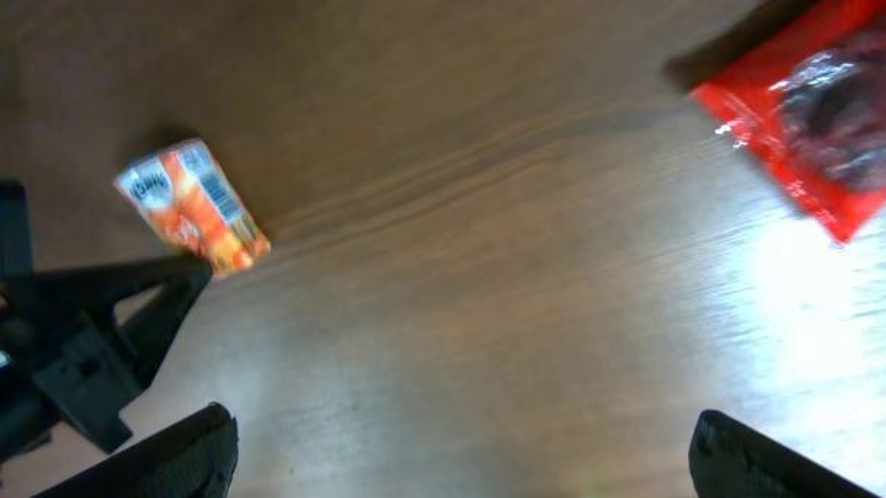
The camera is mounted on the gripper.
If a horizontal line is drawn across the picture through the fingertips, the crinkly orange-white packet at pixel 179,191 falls above it.
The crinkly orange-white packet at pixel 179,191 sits 24.2 cm from the gripper's fingertips.
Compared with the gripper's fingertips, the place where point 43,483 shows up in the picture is lower.
